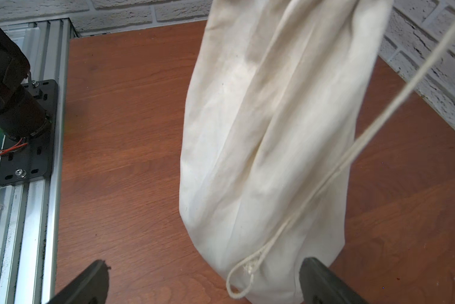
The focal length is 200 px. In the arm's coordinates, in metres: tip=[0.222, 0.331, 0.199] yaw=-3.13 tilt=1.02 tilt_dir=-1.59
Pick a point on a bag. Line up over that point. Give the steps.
Bag: pixel (291, 40)
Where the gripper would land: (199, 284)
Gap right in the picture ≈ 0.035 m
Gap up in the picture ≈ 0.084 m
Picture right, in the arm's axes = (cos(yaw), sin(yaw)) = (cos(-3.13), sin(-3.13)) = (-1.000, -0.012)
Picture up, in the arm's axes = (-sin(yaw), cos(yaw)) = (0.012, -1.000)
Move = gap right * picture right + gap up * picture up = 0.035 * (-1.000, -0.012) + 0.084 * (0.012, -1.000) = (-0.034, -0.084) m
Goal = tip + move = (0.222, 0.331) + (-0.034, -0.084) = (0.188, 0.247) m
Length of the move = sqrt((-0.034)^2 + (-0.084)^2) = 0.091 m
Lined up before the move (within 0.02 m)? 0.091 >= 0.02, so no
